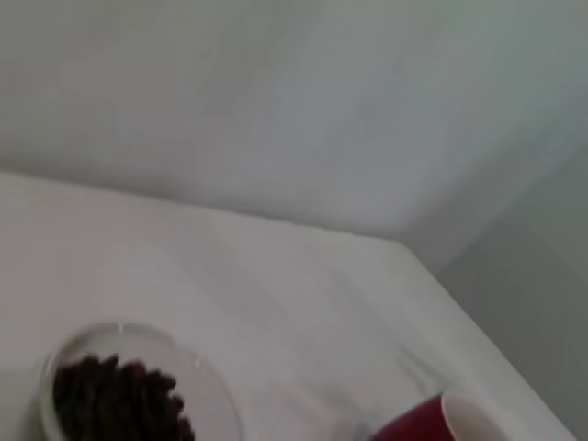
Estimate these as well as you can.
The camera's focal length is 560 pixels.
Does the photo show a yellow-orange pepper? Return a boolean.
false
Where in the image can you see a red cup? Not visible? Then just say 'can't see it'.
(x=432, y=423)
